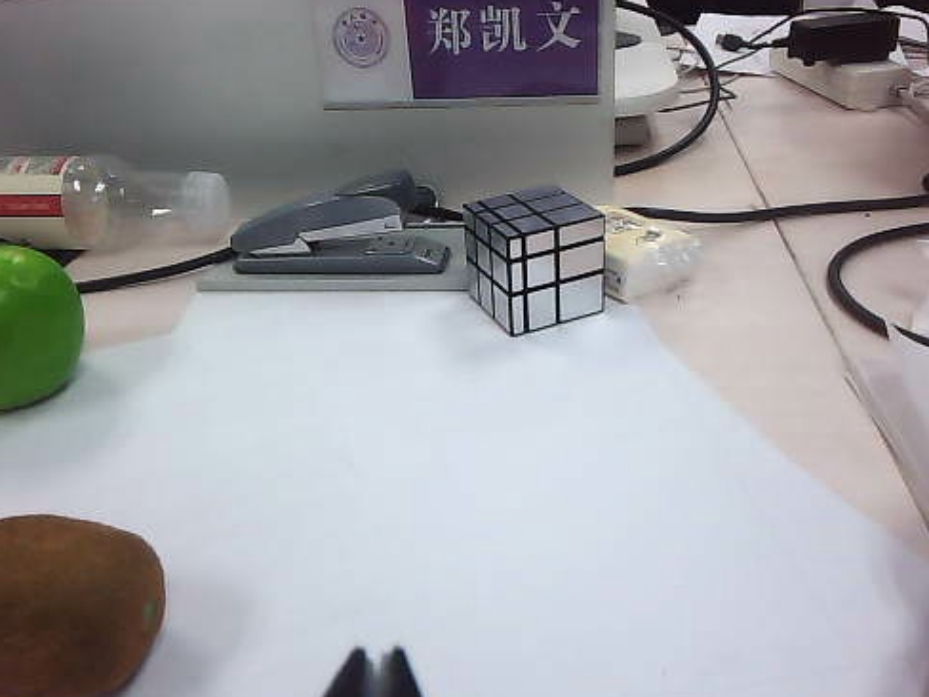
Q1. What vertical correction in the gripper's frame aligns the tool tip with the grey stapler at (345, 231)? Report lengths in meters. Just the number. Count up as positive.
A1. -0.147

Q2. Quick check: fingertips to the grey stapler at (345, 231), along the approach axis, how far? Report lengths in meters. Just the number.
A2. 0.417

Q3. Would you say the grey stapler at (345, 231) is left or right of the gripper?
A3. left

